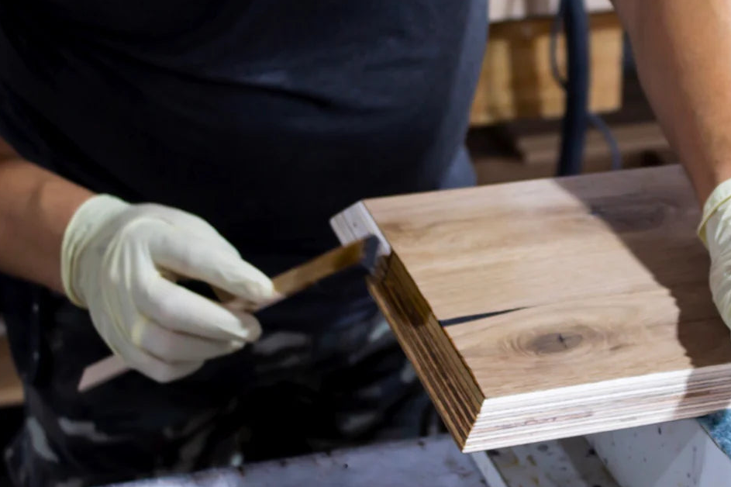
Check whether the hand tool @ 283,288 lies at a greater depth than the paint-stained pants @ 215,405.
No

I want to know how far the hand tool @ 283,288 is from the black hose @ 568,19.
roughly 0.6 meters

Please estimate how far the paint-stained pants @ 215,405 lies from pixel 505,144.
~0.8 meters

